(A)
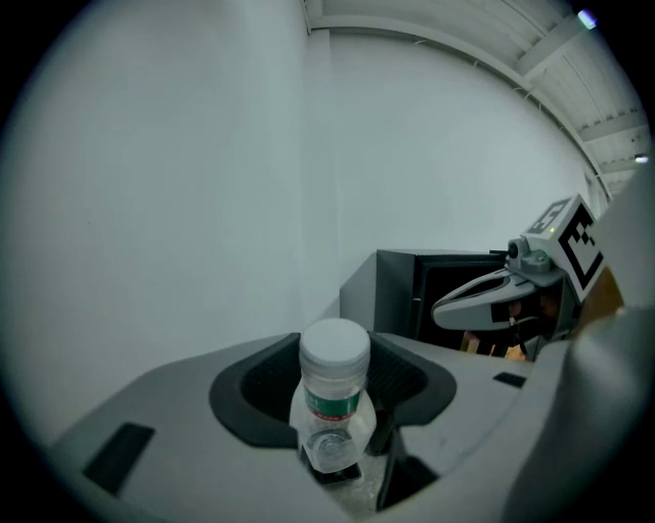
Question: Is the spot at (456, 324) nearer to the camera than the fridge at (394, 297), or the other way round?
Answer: the spot at (456, 324)

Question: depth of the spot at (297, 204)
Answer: 58.5 cm

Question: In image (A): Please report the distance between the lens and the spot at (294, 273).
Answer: 54.4 cm

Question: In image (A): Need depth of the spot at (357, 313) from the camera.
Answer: 71.4 cm

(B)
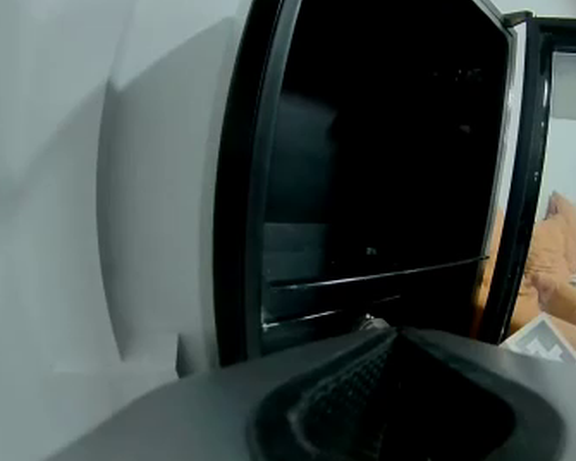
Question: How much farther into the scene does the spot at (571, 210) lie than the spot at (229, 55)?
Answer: 48.7 cm

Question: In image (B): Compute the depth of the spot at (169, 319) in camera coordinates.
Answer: 54.3 cm

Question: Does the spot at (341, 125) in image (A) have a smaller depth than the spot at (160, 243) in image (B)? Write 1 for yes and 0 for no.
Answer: 0

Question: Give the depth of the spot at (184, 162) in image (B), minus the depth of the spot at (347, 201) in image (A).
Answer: -17.0 cm

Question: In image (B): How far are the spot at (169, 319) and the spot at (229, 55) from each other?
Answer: 51.8 cm

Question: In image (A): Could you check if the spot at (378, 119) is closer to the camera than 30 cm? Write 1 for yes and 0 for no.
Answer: 0

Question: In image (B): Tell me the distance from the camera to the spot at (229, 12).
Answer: 42.7 cm

